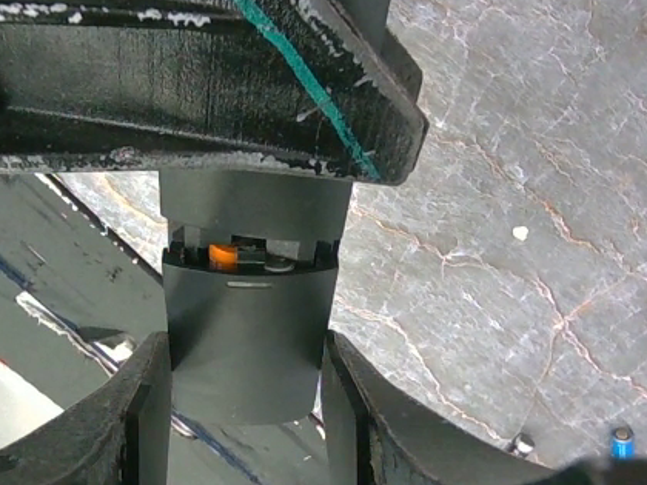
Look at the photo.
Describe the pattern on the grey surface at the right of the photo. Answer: It has a marbled pattern with branching brownish and whitish veins.
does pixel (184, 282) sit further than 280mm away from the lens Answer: No.
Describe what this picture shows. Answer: A gripper holds a dark curved cover against a dark device with something orange showing in a gap, above a grey marbled surface where a small blue cylinder lies.
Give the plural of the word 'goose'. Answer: The plural of 'goose' is 'geese'.
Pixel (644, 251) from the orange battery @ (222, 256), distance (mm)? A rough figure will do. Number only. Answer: 238
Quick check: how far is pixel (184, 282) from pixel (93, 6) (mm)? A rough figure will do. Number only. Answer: 63
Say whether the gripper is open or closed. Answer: The gripper is partly open, with its fingers on either side of a dark curved piece.
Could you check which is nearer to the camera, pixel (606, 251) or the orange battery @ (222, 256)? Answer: orange battery @ (222, 256)
